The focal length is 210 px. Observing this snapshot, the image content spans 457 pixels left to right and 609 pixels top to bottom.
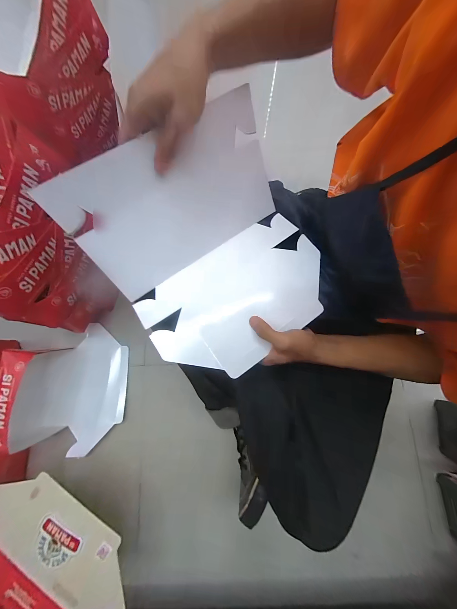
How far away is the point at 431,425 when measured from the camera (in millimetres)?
512

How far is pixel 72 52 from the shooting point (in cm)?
32.5

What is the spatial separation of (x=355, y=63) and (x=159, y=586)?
0.843 metres

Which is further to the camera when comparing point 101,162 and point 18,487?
point 18,487

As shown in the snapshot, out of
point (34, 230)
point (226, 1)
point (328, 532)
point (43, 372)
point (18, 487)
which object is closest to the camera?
point (226, 1)

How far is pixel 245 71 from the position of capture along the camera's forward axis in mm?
260

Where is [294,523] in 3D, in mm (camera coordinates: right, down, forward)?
(86, 287, 274)

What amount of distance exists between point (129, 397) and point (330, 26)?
2.251 ft

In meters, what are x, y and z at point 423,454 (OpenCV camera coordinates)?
(0.443, 0.340, 0.473)

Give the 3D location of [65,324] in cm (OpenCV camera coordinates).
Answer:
(-31.3, 3.8, 40.2)

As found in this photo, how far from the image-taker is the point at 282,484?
0.974ft

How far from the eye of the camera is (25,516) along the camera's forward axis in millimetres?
325

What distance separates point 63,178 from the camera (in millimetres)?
225

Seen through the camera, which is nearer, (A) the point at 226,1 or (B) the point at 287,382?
(A) the point at 226,1

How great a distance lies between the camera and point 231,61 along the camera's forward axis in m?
0.241

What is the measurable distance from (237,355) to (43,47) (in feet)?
1.676

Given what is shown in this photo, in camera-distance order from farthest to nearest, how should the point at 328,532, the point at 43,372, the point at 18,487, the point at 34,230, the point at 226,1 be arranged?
the point at 43,372 → the point at 18,487 → the point at 34,230 → the point at 328,532 → the point at 226,1

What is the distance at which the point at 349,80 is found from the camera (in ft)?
0.835

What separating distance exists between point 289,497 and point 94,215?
448 millimetres

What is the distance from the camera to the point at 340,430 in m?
0.390

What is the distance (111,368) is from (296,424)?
1.381 feet

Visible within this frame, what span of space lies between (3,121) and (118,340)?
0.404m

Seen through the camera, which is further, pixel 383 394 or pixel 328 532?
pixel 383 394
